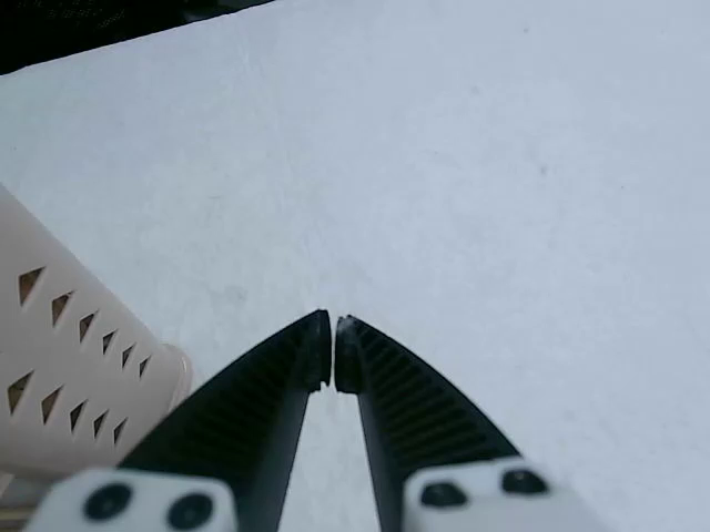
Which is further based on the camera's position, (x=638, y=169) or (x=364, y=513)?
(x=638, y=169)

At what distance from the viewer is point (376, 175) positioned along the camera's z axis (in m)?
0.313

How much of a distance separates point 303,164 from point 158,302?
121 millimetres

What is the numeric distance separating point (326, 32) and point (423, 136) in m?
0.122

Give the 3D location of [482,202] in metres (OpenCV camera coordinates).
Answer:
(0.079, -0.034, 0.299)

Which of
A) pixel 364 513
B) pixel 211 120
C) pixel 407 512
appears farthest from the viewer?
pixel 211 120

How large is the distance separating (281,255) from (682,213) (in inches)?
9.02

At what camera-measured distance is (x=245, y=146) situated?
332mm

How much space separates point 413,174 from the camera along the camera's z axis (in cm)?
31.2

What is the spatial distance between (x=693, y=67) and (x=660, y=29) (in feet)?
0.131

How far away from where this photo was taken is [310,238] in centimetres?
29.5

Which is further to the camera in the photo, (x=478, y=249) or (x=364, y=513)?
(x=478, y=249)

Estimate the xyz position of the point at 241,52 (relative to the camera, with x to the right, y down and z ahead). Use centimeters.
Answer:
(-7.9, -15.2, 37.2)

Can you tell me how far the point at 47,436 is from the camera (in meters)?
0.157

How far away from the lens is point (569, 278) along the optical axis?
272mm

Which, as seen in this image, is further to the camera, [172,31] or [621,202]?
[172,31]

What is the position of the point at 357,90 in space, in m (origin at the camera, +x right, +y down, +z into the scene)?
(0.006, -0.116, 0.348)

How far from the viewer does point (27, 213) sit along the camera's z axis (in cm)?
14.1

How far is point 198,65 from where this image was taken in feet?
1.210

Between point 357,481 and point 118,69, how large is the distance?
0.329 m

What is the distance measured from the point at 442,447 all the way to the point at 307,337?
5.1 cm

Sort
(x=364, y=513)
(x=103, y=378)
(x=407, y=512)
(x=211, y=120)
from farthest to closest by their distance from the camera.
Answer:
(x=211, y=120)
(x=364, y=513)
(x=103, y=378)
(x=407, y=512)

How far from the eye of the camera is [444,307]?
269 millimetres
